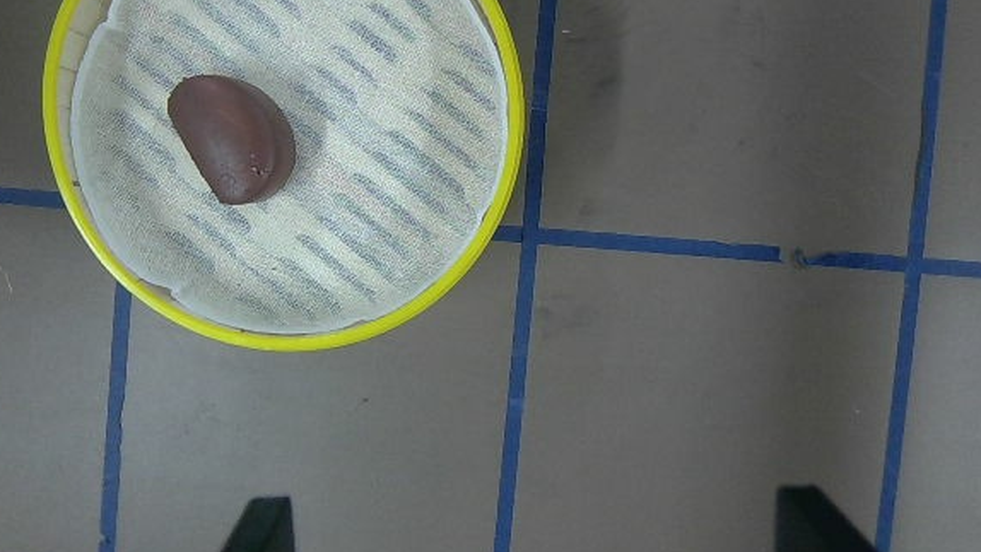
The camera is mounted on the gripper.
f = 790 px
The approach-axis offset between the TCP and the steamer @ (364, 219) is 25 cm.
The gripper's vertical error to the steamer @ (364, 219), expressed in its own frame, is 4 cm up.
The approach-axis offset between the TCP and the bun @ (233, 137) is 21 cm.
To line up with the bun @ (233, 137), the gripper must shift left.
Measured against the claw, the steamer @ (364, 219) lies left.
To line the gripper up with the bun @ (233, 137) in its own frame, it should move 12 cm left and 8 cm up.
